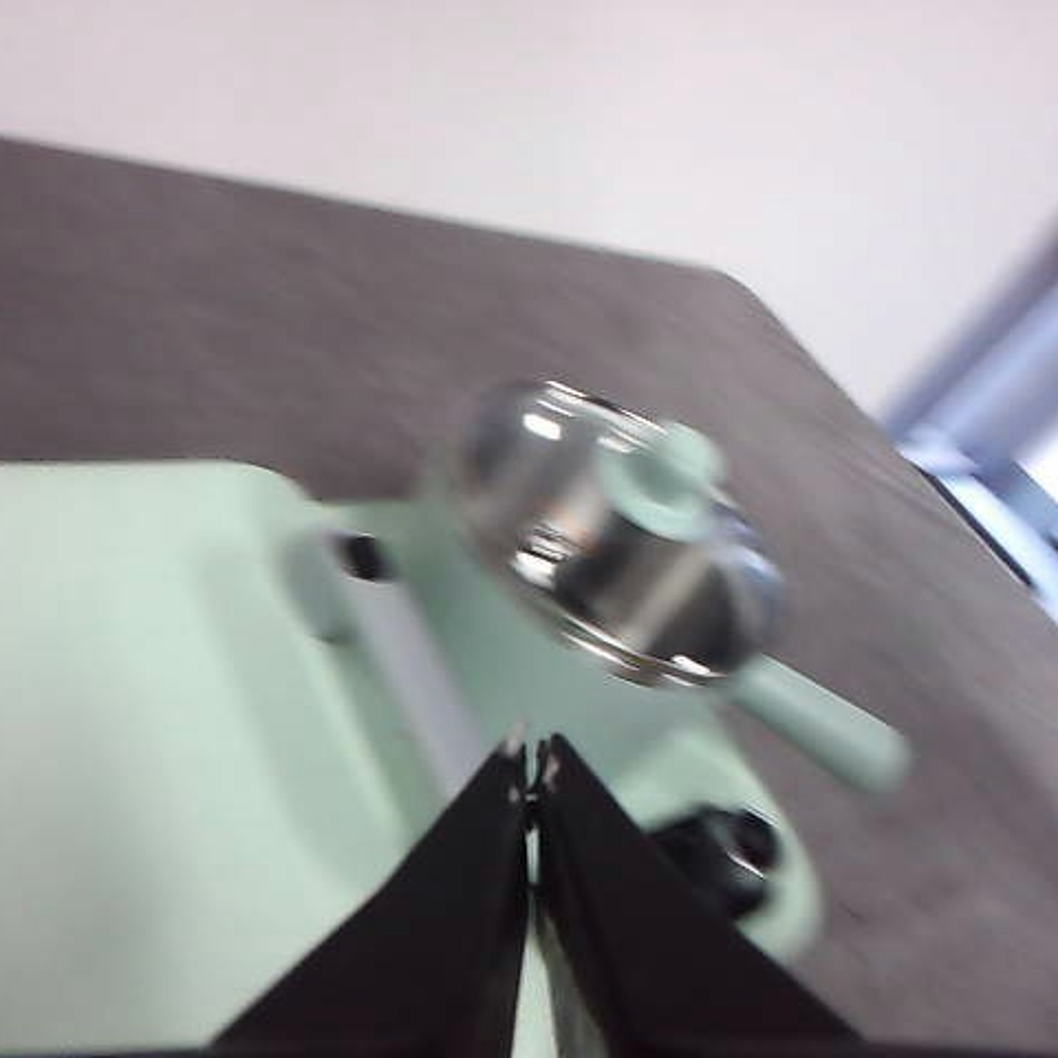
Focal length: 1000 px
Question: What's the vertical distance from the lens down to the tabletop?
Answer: It's 35.7 centimeters up.

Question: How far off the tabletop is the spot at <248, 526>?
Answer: It's 8.6 centimeters up.

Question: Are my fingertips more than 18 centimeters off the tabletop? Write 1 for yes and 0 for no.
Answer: 1

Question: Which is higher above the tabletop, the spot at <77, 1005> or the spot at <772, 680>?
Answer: The spot at <772, 680> is higher.

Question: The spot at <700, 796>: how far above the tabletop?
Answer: It's 5.5 centimeters up.

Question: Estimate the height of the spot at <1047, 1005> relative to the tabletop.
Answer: It's 0.0 centimeters up.

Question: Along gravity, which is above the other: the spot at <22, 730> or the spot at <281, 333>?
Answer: The spot at <22, 730> is higher.

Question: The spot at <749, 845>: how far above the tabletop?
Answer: It's 7.0 centimeters up.

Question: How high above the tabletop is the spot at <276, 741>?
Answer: Its height is 8.8 centimeters.

